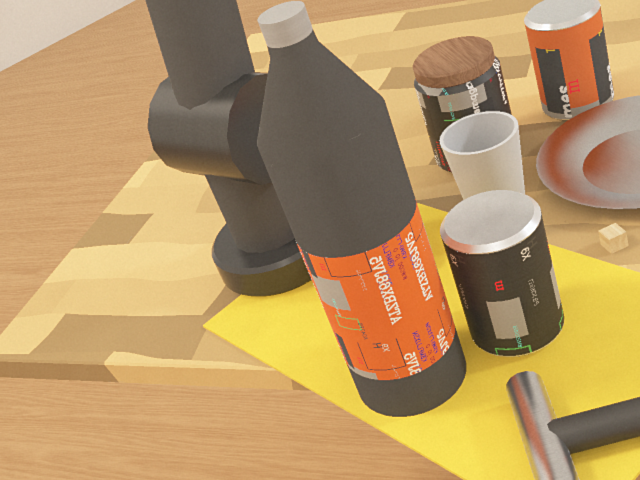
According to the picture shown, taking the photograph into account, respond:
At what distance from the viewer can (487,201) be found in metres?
0.693

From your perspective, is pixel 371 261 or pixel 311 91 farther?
pixel 371 261

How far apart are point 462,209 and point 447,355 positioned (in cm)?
10.9

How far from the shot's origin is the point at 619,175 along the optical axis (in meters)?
0.853

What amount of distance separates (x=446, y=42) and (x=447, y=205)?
16.5 centimetres

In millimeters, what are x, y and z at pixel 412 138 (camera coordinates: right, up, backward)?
(103, 113, -1035)

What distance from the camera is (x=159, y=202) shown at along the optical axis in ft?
3.613

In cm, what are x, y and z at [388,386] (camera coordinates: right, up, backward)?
(5.0, -10.7, -68.1)

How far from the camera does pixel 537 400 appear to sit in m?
0.636

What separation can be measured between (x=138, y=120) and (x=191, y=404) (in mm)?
1398

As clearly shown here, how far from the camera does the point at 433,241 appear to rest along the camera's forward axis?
0.864 metres

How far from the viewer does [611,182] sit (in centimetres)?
84.8

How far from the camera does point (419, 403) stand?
2.261 feet

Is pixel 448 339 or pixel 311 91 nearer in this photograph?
pixel 311 91

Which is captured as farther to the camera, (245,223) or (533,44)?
(533,44)

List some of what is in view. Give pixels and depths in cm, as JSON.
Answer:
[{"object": "bottle", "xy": [356, 221], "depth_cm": 59.7}, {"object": "can", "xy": [569, 56], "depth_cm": 91.3}]

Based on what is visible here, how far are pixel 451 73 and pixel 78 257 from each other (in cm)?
47.1

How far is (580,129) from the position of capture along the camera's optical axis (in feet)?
3.010
